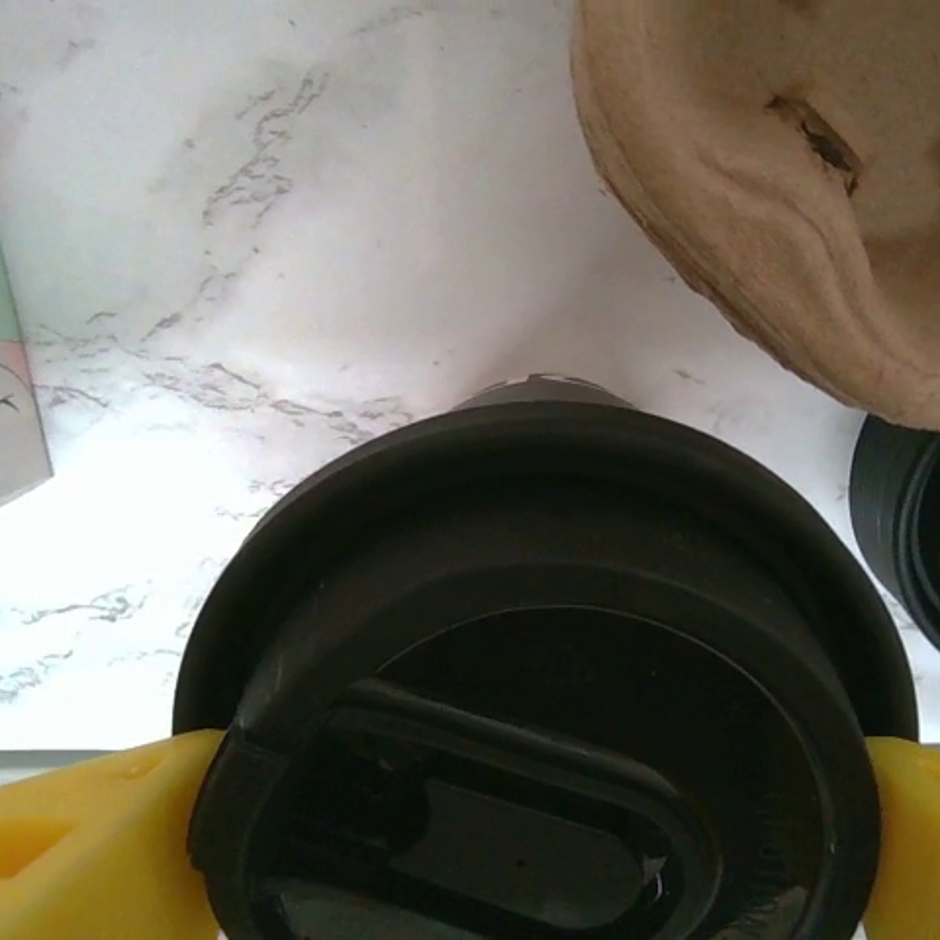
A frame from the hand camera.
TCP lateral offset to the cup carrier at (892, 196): right by 6.3 cm
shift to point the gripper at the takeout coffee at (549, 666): right by 0.1 cm / up by 2.5 cm
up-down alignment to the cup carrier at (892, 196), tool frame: up by 5.7 cm
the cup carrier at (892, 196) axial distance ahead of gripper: 8.0 cm
